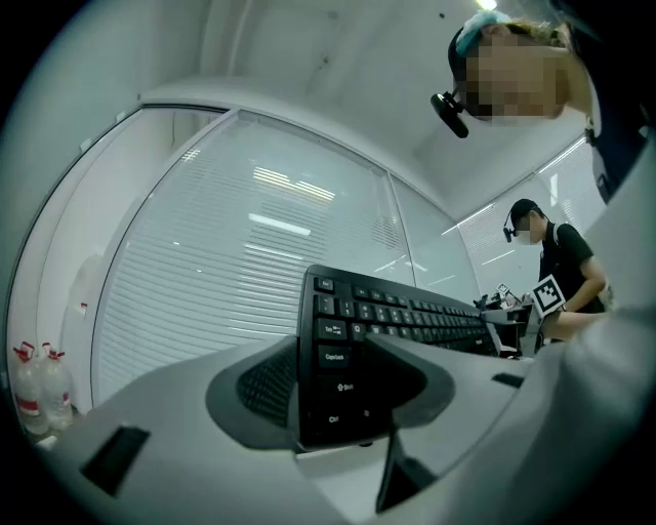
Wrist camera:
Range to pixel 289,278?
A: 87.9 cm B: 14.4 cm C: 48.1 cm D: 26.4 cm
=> C
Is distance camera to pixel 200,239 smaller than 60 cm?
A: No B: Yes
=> B
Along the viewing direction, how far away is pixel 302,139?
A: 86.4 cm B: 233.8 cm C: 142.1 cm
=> A
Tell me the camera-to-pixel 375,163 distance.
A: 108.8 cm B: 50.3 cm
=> A
